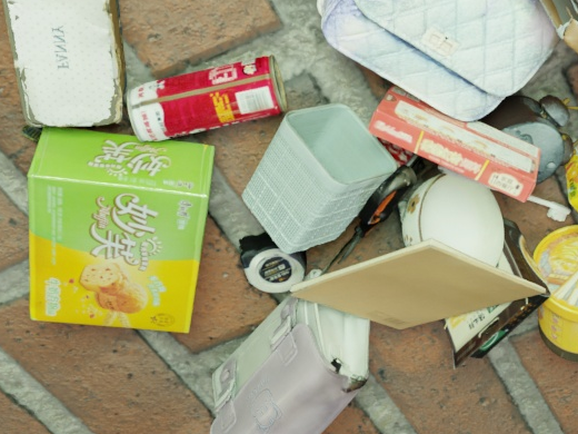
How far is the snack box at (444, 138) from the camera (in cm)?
91.5
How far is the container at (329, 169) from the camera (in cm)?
95.0
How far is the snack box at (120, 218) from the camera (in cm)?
97.1
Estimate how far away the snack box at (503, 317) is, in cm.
106.1
